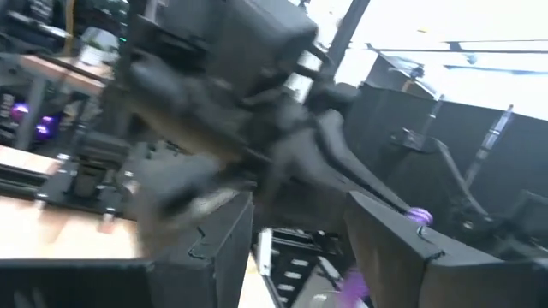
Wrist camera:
1. Say the depth of the spot at pixel (271, 54). Measure in meters.
0.14
2. How far back from the lens is the spot at pixel (443, 118)? Measure in meters.
1.92
3. closer one? the spot at pixel (333, 50) / the spot at pixel (479, 68)
spot at pixel (333, 50)
4. Taking depth into account, what's the distance between the spot at pixel (333, 50) and the spot at pixel (486, 201)? Measure in meters.
1.51
5. How far back is the spot at pixel (481, 41) relative to the spot at pixel (486, 201), as seen by the camera? Measure in meters.
0.95
6. i need the depth for the spot at pixel (108, 169)
Measure in meters.
0.53
